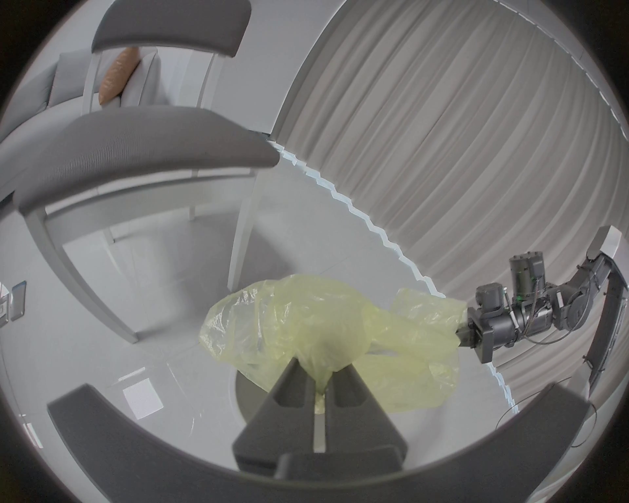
When the point at (343, 256) and the point at (193, 384) are compared by camera distance, the farther is the point at (343, 256).
Straight-line distance, the point at (343, 256) to the point at (226, 189): 760mm.
The camera sees the point at (437, 219) at a depth of 1056mm.
Of the point at (250, 168) and the point at (373, 117), the one farther from the camera is the point at (373, 117).
Ranking the point at (226, 189) and the point at (341, 226) by depth, the farther comes out as the point at (341, 226).
The vector from the point at (341, 226) to the point at (437, 219) has a length of 708mm.
